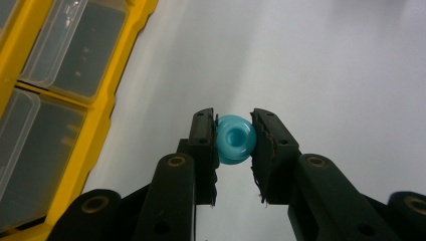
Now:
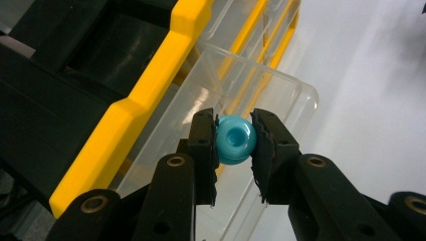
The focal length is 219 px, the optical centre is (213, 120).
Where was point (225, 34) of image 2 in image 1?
out of view
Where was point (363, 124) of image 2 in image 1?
[299, 64]
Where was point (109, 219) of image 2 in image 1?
on the gripper
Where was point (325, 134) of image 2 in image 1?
[244, 90]
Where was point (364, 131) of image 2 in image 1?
[302, 75]
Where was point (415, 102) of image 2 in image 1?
[371, 20]
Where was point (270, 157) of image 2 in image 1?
on the gripper
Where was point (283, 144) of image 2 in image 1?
on the gripper
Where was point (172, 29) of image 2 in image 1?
out of view
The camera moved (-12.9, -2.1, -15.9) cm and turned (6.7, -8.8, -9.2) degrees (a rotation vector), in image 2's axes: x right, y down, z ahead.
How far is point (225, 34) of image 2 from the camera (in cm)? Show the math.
Match in image 1: out of view, so can't triangulate
Estimated depth ≈ 20.2 cm
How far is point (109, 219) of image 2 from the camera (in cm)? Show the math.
Match in image 1: it moves with the camera, so can't triangulate
Estimated depth ≈ 5.4 cm
